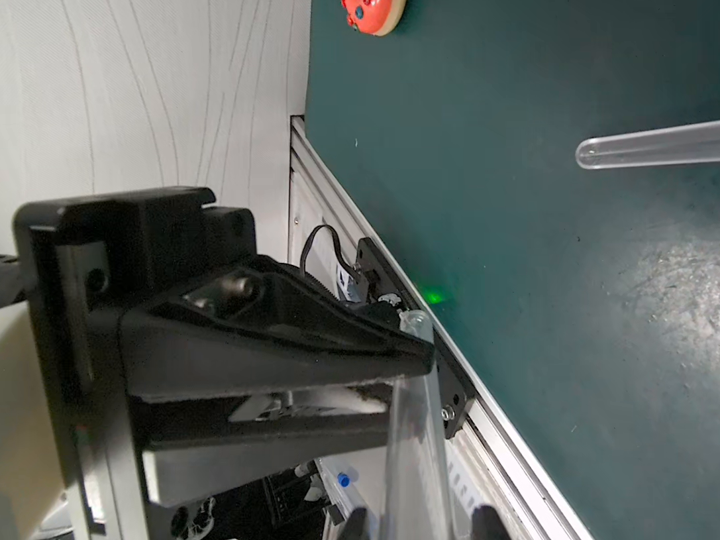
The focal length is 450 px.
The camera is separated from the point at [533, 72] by 24.4 centimetres.
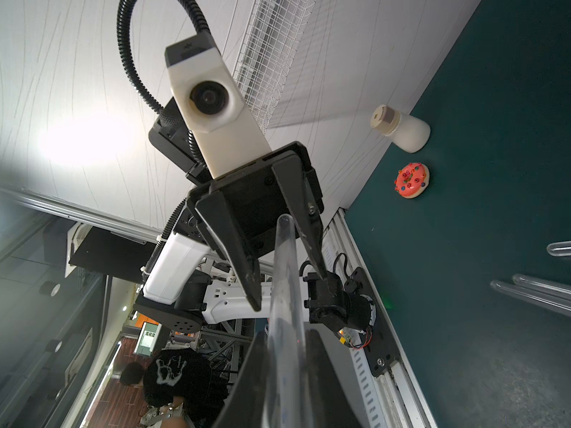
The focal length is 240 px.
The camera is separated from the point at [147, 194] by 67.1 centimetres.
